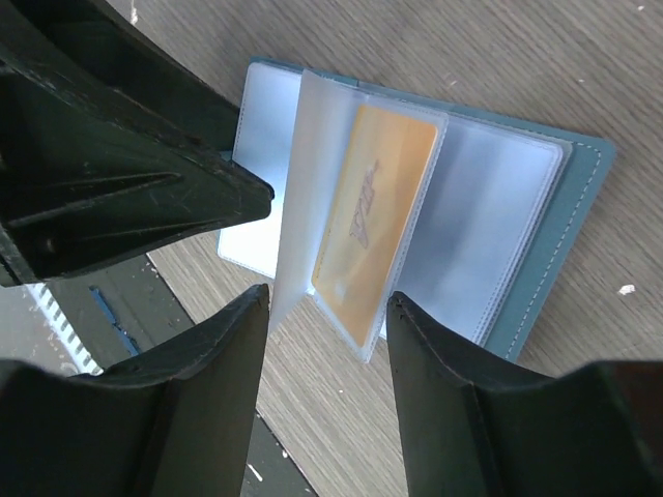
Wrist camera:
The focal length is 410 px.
- Euclidean the orange-tan card at pixel [390, 149]–the blue wallet at pixel [514, 186] (centimetres): 4.4
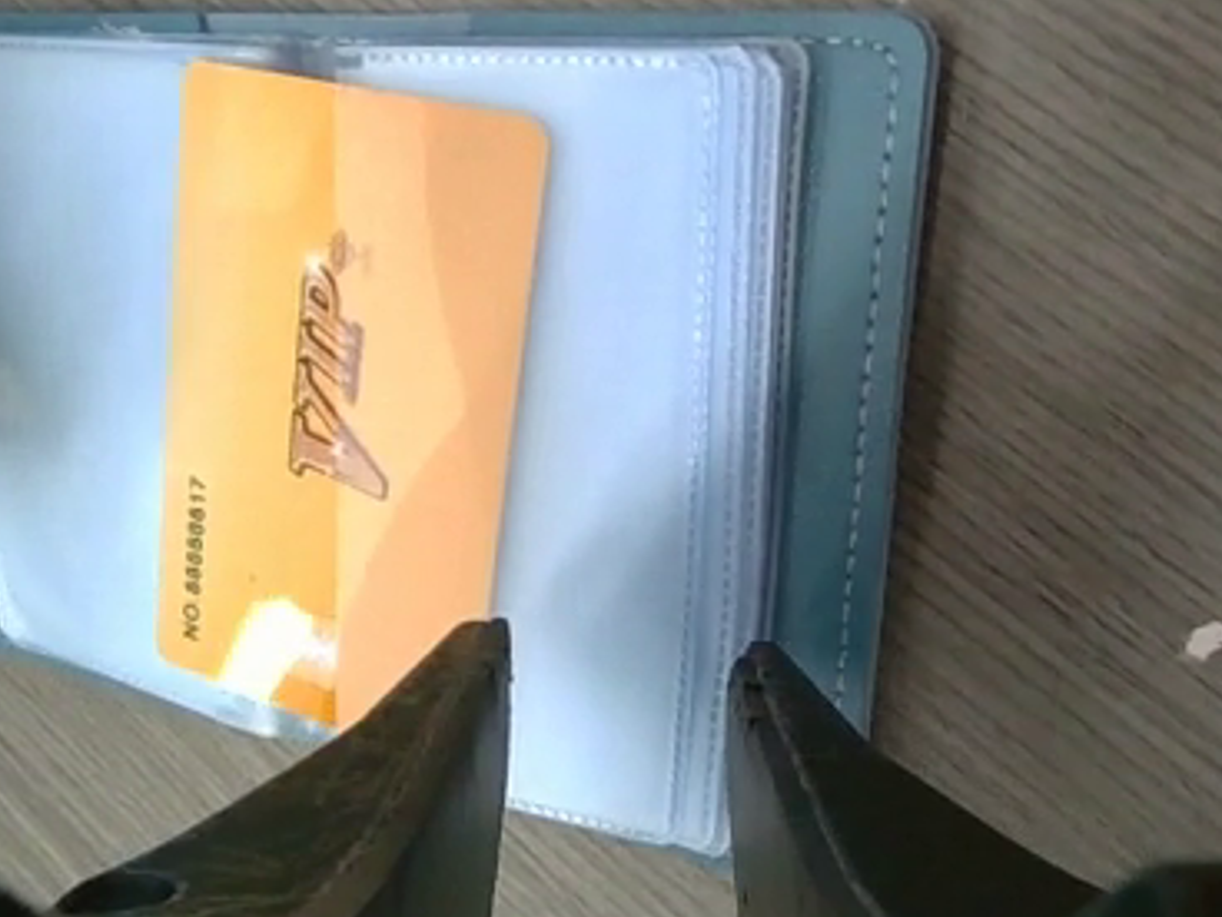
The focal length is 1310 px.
- Euclidean the blue wallet at pixel [811, 101]–the orange-tan card at pixel [353, 227] (centimetres): 5.8
